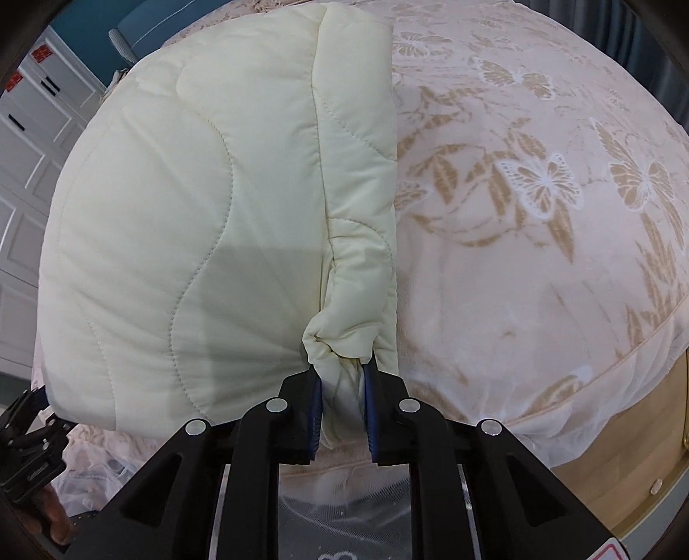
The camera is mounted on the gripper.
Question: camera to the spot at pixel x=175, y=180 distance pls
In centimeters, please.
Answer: 9.4 cm

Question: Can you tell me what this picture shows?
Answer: A black gripper pinches the edge of a folded cream quilted item lying on a bed with a pale pink butterfly-and-leaf patterned cover.

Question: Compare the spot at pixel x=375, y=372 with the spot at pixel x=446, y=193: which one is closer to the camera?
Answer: The spot at pixel x=375, y=372

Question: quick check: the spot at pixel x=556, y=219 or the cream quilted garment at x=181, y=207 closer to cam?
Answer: The cream quilted garment at x=181, y=207

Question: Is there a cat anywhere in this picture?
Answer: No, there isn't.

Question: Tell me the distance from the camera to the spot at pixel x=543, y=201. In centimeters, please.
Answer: 13.1 cm

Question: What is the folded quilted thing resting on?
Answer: A bed with a patterned pink cover

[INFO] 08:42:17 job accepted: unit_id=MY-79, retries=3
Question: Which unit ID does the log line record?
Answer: The log line records the unit ID MY-79.

